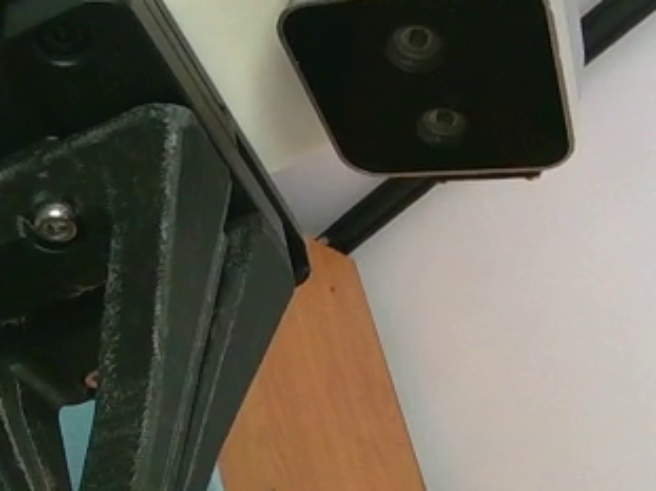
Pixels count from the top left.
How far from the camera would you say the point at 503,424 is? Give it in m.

Close to 0.755 m.

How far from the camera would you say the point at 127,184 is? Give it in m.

Close to 0.124 m.

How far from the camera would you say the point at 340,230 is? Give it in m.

Close to 0.960 m.

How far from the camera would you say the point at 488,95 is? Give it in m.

Close to 0.131 m.

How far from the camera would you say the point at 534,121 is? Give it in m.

Close to 0.134 m.

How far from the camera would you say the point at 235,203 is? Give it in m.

Close to 0.150 m.

